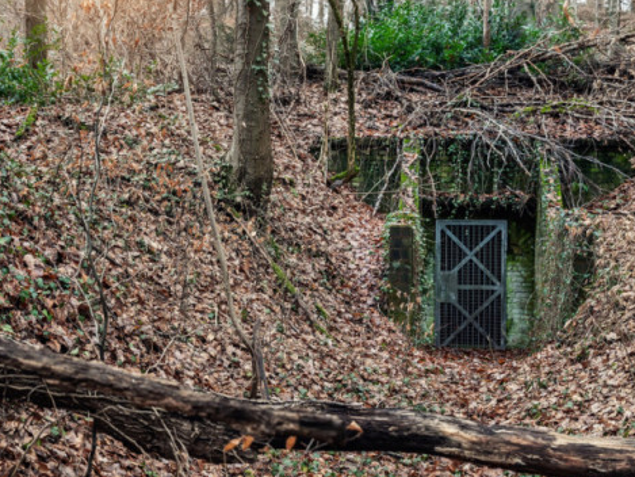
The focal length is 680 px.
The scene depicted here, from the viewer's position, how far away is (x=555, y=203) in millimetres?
11177

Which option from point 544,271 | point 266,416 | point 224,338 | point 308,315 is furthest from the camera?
point 544,271

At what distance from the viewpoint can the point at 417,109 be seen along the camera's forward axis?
13393mm

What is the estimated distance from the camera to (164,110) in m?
11.3

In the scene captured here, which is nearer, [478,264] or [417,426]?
[417,426]

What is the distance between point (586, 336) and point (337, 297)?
3.56 m

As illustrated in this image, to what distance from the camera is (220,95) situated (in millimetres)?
13078

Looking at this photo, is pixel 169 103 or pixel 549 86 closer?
pixel 169 103

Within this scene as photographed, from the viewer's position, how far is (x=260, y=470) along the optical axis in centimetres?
573

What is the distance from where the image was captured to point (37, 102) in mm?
9751

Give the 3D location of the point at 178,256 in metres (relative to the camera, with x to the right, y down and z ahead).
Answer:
(-1.73, 0.23, 8.41)

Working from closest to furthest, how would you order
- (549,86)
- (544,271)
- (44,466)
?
1. (44,466)
2. (544,271)
3. (549,86)

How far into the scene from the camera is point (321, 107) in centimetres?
1406

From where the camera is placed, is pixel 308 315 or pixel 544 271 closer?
pixel 308 315

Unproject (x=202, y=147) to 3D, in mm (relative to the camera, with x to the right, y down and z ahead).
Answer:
(-1809, -1437, 10689)

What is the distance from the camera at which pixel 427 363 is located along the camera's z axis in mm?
10148

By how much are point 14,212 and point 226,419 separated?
4.36m

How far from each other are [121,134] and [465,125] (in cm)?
646

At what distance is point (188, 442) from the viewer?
3642 millimetres

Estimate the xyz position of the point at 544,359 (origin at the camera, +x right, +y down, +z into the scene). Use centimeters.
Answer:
(321, 171, 971)

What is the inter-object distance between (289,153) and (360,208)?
1.69 metres

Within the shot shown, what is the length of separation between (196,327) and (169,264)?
3.62 feet

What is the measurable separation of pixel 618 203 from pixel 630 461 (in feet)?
29.9
